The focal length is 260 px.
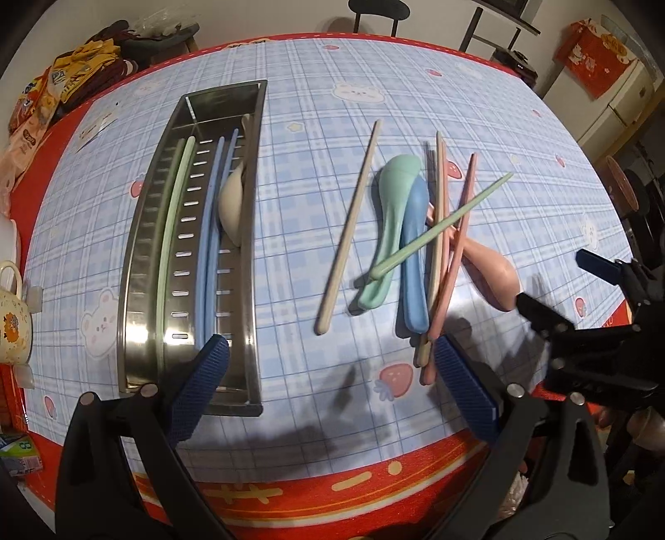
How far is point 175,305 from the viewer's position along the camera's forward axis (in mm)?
164

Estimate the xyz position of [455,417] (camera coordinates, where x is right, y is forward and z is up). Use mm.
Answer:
(93, 153, -114)

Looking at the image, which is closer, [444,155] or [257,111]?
[257,111]

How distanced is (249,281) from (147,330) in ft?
0.311

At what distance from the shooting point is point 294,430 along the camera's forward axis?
0.472 feet

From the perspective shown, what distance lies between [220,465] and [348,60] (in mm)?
506

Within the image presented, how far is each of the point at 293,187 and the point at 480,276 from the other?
0.177 metres

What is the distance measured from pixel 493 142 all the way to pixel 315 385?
35.3 cm

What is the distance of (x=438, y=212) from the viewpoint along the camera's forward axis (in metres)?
0.197

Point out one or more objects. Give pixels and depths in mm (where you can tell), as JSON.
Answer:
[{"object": "green chopstick", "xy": [168, 232], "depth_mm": 179}, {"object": "yellow mug", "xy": [12, 327]}, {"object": "cream spoon", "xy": [230, 203], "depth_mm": 163}, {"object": "mint spoon", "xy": [393, 216], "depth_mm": 189}, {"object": "red cloth", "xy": [594, 54]}, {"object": "steel perforated tray", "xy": [136, 249], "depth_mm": 140}]

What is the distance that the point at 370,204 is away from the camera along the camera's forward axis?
208mm

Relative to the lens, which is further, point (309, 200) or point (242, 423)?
point (309, 200)

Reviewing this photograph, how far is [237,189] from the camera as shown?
0.164m

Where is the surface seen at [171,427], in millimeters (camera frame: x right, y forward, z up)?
(-49, 54, -49)

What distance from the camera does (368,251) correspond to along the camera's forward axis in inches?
7.60

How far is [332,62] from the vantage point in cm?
29.7

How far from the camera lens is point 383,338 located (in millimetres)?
171
